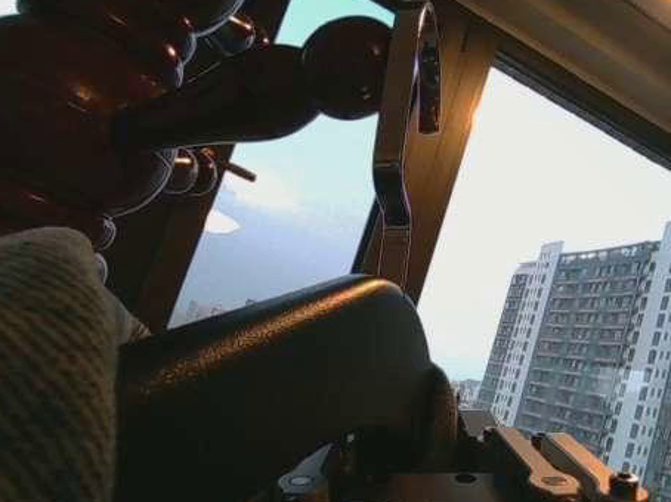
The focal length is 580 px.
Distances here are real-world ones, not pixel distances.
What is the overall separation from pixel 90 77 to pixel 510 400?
1.43 m

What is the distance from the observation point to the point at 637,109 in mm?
1594

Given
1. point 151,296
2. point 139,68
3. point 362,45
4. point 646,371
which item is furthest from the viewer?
point 646,371

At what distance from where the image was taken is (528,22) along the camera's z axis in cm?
141.6

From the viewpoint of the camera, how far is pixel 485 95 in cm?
147.7

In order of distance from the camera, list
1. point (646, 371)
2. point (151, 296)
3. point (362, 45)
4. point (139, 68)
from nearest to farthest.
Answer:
point (362, 45), point (139, 68), point (151, 296), point (646, 371)

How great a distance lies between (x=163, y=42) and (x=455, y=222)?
1.25m

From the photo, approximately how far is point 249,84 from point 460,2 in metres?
1.35

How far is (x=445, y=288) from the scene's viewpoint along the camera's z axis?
1411 millimetres

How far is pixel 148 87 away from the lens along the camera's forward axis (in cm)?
23.8

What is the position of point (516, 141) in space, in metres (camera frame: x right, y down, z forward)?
(0.474, -0.288, 1.514)

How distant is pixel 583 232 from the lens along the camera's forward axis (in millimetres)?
1575

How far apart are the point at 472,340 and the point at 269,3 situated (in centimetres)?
90.4

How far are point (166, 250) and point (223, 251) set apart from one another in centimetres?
12.2

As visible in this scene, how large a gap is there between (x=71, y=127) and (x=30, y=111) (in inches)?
0.53

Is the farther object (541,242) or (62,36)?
(541,242)

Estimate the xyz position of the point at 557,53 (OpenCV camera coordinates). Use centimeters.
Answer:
(56.9, -50.5, 148.0)

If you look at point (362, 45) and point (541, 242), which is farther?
point (541, 242)

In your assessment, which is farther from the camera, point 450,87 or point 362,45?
point 450,87

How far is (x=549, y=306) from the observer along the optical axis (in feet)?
4.98

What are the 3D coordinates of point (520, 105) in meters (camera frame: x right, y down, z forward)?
(0.488, -0.383, 1.527)

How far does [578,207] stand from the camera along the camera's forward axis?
1.57 m

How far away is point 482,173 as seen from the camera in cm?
146.9
